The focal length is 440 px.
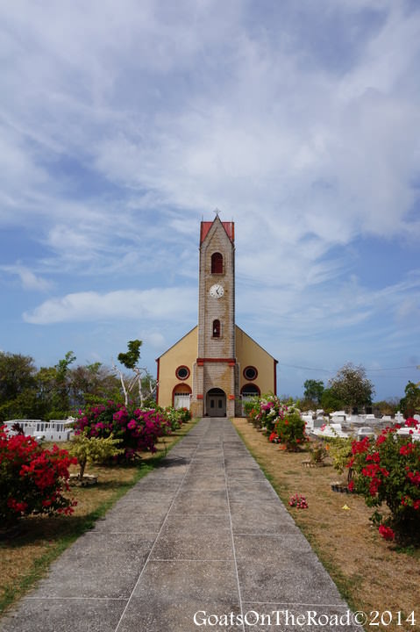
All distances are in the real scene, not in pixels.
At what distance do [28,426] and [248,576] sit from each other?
19.0 metres

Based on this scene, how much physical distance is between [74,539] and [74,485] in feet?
12.9

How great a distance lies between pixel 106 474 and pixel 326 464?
6.49 m

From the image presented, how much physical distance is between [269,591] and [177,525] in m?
2.58

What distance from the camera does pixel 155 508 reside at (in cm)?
784

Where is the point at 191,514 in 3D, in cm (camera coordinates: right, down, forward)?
(-31, 334, 739)

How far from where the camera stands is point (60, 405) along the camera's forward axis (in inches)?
1254

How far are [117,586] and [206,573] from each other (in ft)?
3.20

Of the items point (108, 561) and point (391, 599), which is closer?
point (391, 599)

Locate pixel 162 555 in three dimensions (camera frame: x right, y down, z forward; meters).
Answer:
(-0.59, 2.97, 5.47)

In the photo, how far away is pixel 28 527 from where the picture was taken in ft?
22.1

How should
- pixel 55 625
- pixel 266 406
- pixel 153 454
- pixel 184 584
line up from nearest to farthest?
pixel 55 625
pixel 184 584
pixel 153 454
pixel 266 406

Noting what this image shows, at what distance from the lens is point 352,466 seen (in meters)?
7.54

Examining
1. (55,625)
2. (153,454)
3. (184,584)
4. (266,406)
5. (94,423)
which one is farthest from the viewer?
(266,406)

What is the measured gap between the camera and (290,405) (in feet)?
59.9

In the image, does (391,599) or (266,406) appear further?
(266,406)

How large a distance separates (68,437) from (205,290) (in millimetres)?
23404

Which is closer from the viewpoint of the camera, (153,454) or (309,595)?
(309,595)

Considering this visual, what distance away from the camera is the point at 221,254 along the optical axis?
139ft

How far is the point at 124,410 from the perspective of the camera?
12.7 metres

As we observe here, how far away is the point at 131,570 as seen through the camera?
16.4 feet

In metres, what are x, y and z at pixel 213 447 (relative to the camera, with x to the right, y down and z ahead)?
(0.14, 5.11, 17.14)

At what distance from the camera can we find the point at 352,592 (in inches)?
179
